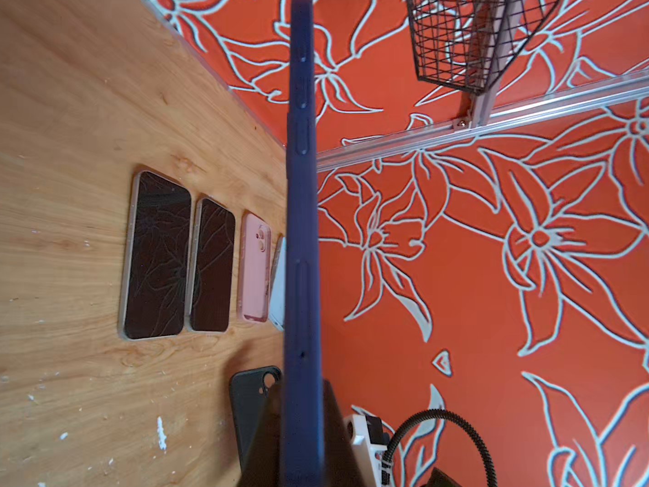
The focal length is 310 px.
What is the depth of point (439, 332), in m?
0.61
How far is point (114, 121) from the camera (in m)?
0.28
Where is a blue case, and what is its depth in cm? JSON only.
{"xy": [303, 377], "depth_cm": 6.5}
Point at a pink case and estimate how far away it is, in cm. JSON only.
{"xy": [255, 228], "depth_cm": 48.6}
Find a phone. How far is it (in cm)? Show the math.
Position in the image: (157, 240)
Edges: (149, 337), (165, 178)
Span in pixels = sqrt((165 - 149)^2 + (337 - 178)^2) = 160 px
Actual span ≈ 14.7 cm
Depth = focal length * actual span / span in pixels = 310 * 14.7 / 160 = 28.5 cm
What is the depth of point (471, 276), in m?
0.61
